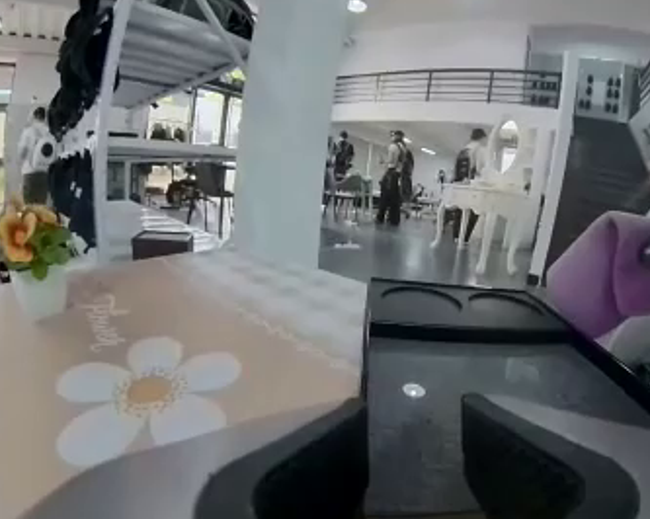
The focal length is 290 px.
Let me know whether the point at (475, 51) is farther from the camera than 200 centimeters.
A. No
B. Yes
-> B
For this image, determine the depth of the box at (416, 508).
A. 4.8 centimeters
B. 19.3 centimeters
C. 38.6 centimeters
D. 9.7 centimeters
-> D
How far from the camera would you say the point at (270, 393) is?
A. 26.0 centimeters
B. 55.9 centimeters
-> A
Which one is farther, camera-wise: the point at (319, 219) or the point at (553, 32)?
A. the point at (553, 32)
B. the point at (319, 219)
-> A
